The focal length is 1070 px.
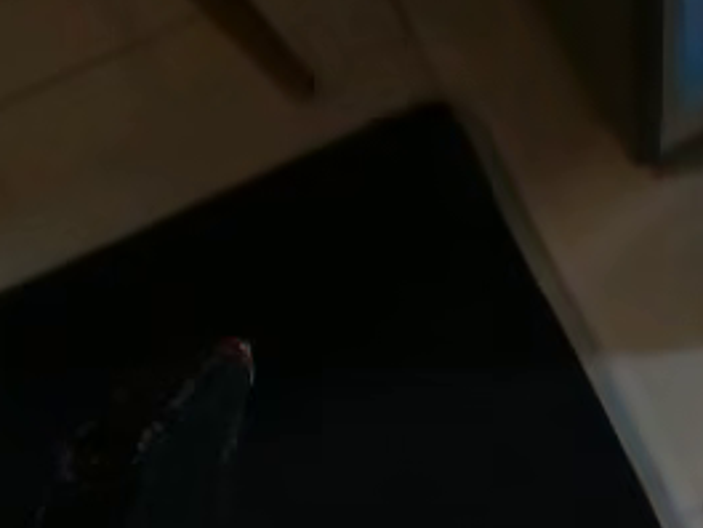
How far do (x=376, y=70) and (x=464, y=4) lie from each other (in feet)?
0.292

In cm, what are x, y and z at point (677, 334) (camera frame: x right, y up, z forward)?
(22.1, -4.8, 70.2)

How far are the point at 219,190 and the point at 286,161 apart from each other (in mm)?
56

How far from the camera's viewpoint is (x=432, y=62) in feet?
2.731

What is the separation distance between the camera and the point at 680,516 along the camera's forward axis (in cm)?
67.0

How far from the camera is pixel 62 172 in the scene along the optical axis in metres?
0.883

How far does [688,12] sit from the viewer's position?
58.5cm

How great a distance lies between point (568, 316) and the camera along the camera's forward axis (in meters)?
0.743

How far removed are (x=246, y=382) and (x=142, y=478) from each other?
33 mm

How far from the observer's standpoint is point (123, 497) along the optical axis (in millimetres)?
82

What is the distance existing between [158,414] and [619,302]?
2.186 feet

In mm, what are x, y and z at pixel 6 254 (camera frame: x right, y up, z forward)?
(-266, 8, 870)

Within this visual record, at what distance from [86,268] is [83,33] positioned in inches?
8.34

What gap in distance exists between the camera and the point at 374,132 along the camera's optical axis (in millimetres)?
824

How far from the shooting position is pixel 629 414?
0.703 m

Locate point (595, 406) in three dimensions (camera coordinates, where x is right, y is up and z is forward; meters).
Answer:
(0.164, -0.095, 0.701)

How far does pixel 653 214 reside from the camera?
2.414 ft
